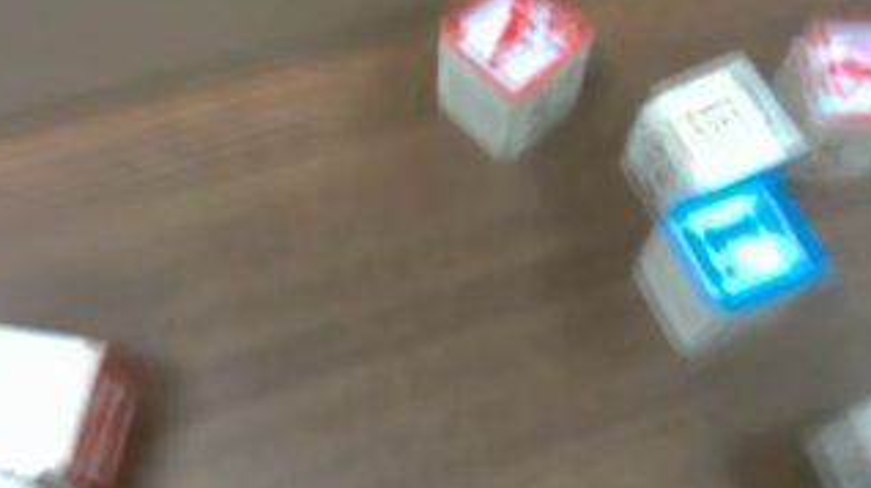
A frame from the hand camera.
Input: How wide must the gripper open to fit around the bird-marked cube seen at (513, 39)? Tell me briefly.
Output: 4.6 centimeters, roughly.
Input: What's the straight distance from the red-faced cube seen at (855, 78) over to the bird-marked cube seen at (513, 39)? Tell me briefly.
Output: Somewhere around 9.5 centimeters.
